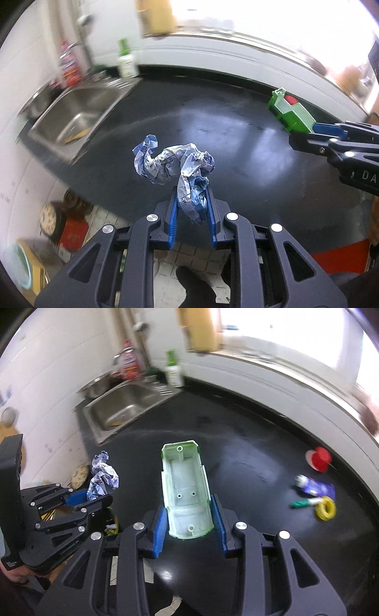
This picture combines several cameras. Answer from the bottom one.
How far would I have to move to get from the steel sink at (123,409) to the red-labelled can at (129,362) in a straight line?
approx. 0.320 metres
So how far away from us is the green plastic shell at (186,488) in this picture?
approx. 0.118 metres
What distance separates the steel sink at (123,409) from the camera?
approx. 0.840 metres
What distance separates the green-and-white marker at (305,503) from the camera?
approx. 0.243 metres
how far is the green-capped bottle at (172,369) from the green-and-white marker at (305,503) in real life
approx. 0.659 metres
What's the distance to the red-labelled can at (129,362) from the camera position?
approx. 0.677 metres
distance from camera to the green-capped bottle at (172,369)?
approx. 0.528 metres
